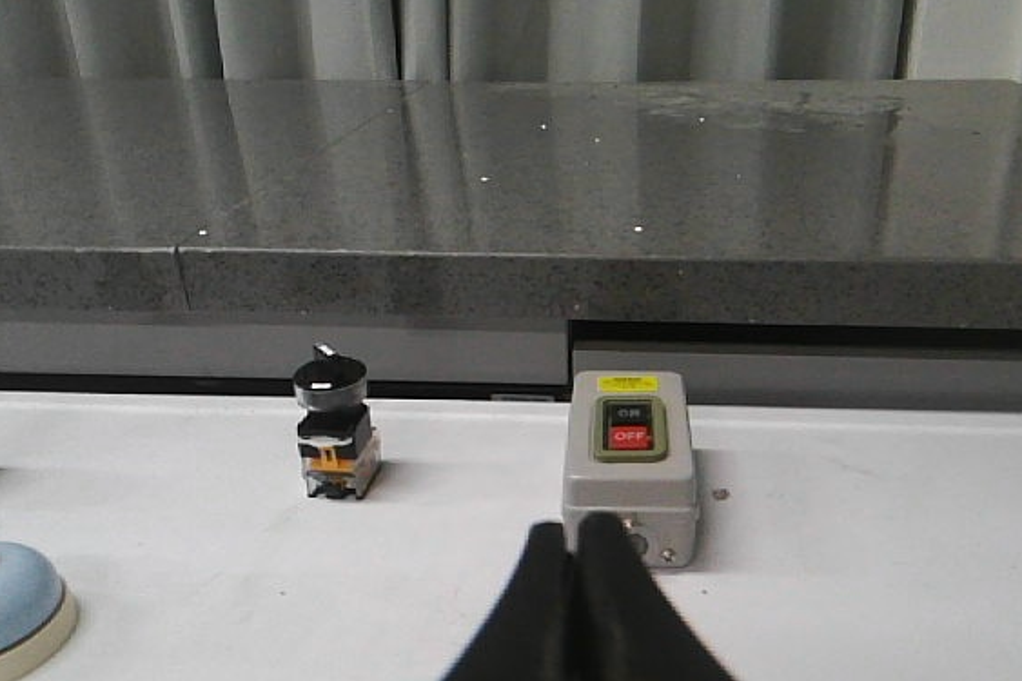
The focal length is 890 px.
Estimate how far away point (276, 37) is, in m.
1.09
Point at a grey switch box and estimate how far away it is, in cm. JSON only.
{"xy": [628, 444], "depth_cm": 39.7}
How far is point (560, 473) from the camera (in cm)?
47.0
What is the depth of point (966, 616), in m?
0.37
